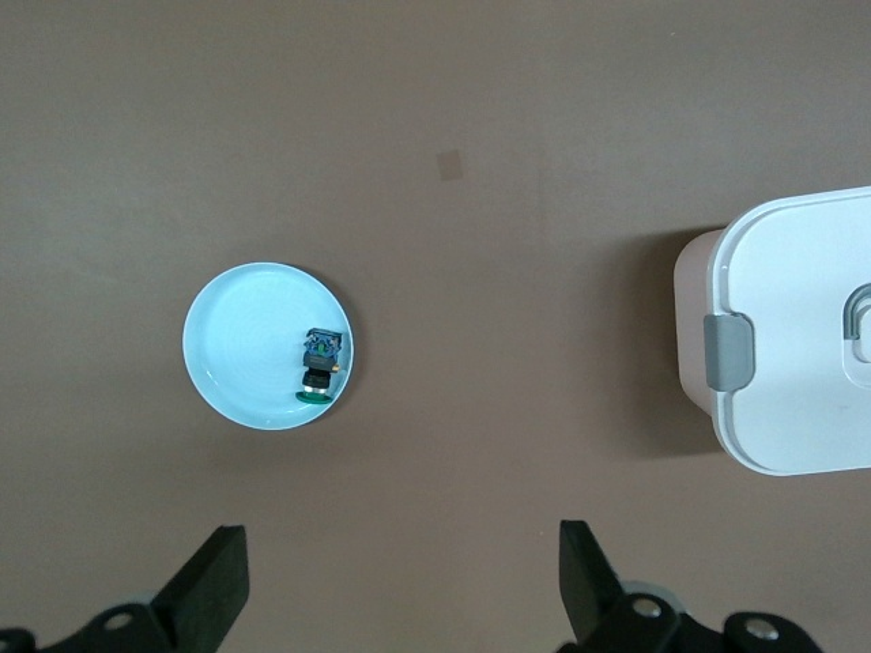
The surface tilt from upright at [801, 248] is 85°.
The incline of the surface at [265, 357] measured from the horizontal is 1°.
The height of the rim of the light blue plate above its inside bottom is 1.7 cm.
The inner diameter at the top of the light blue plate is 17.4 cm.
